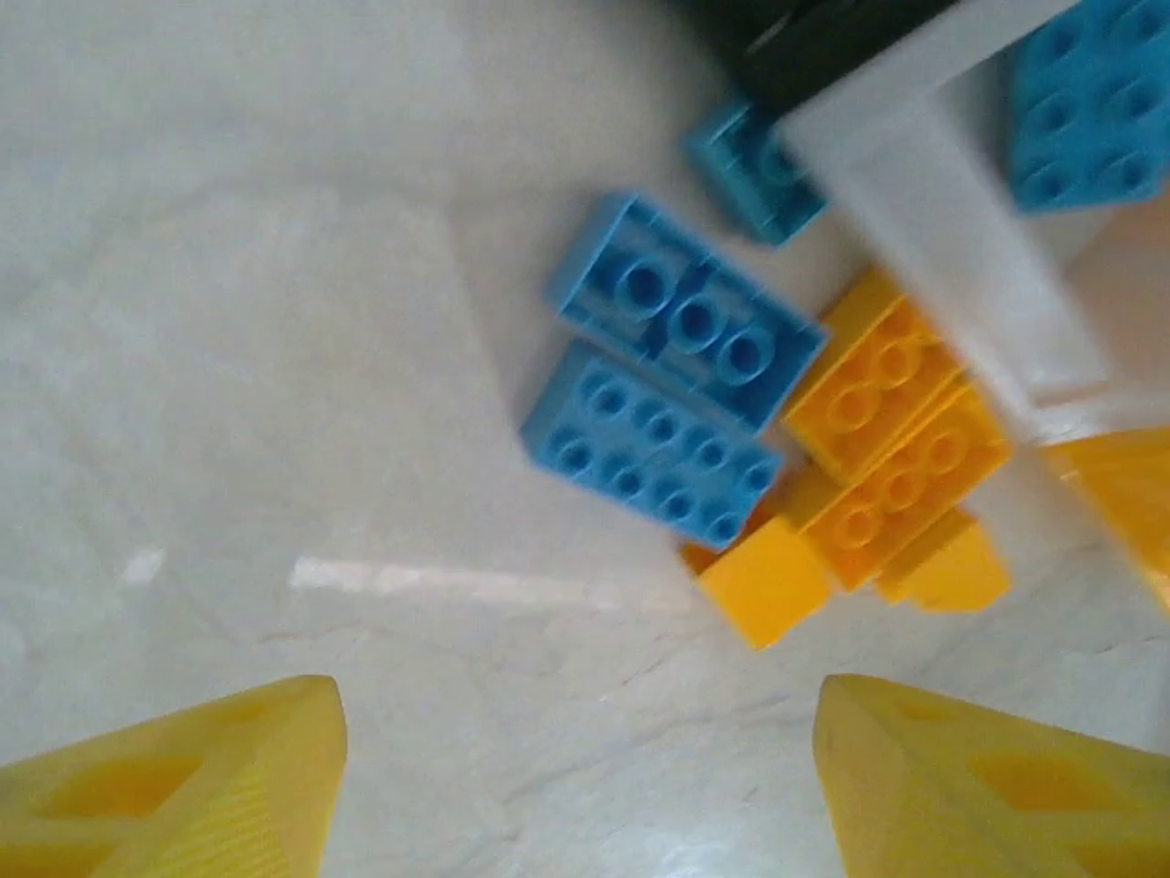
Before I pick it up, is the long blue lego near 607,430 wider than 0.013 m?
Answer:
Yes
The length of the long blue lego near 607,430 is what? Use m. Tell me briefly.
Answer:
About 0.065 m, I think.
depth of the small yellow lego near 883,366
Use m. Tell me briefly.
Answer:
About 0.193 m.
Tell me the distance between the camera and the long blue lego near 607,430. Use m. Tell me briefly.
Answer:
0.179 m from the camera.
